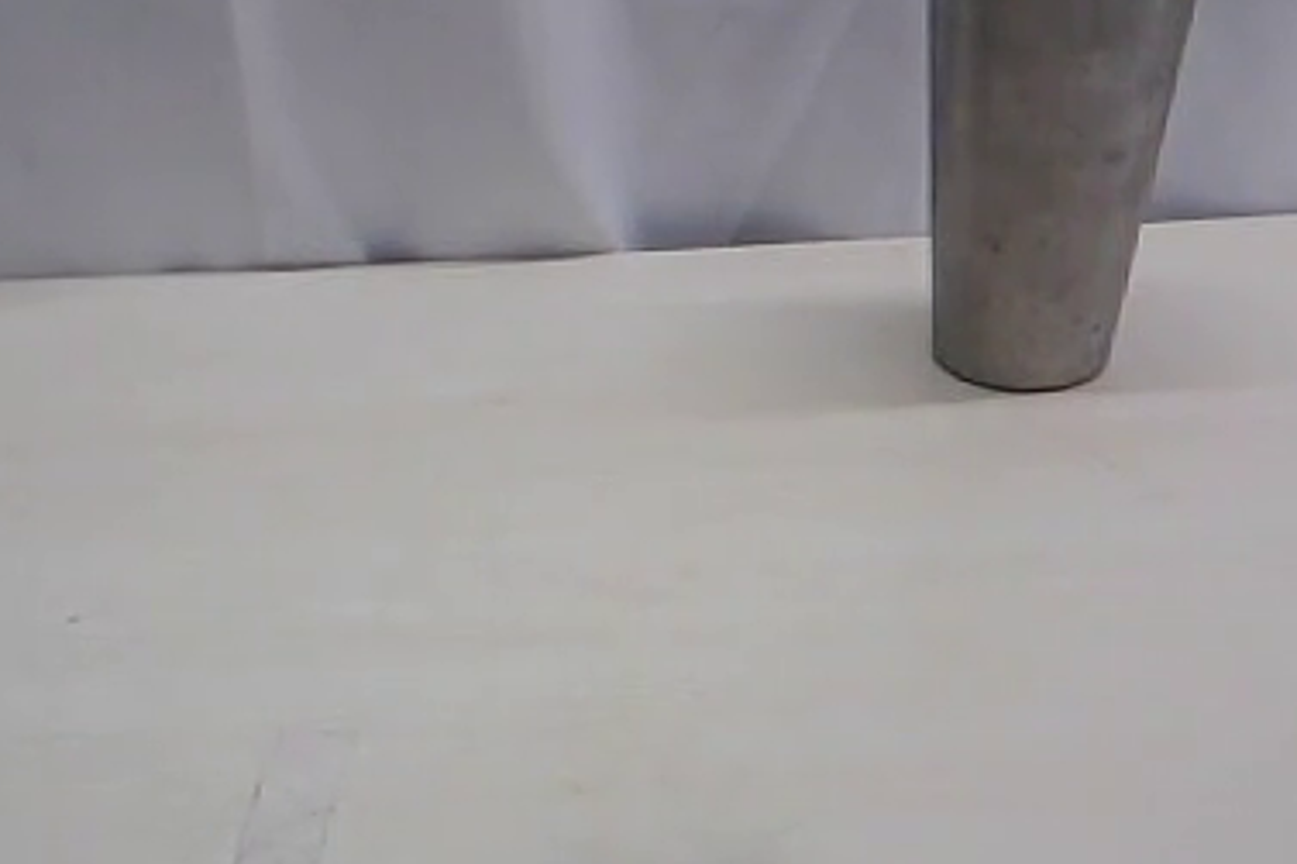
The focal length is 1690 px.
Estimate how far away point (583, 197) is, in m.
0.655
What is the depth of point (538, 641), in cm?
44.5
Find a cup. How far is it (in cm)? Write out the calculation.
Pixel: (1057, 129)
Edges: (927, 139), (1164, 139)
Size in the image = 1164 - 927 = 237 px
True size ≈ 7.2 cm
Distance = focal length · true size / size in the image = 1690 · 7.2 / 237 = 51.3 cm
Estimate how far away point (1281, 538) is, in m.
0.484
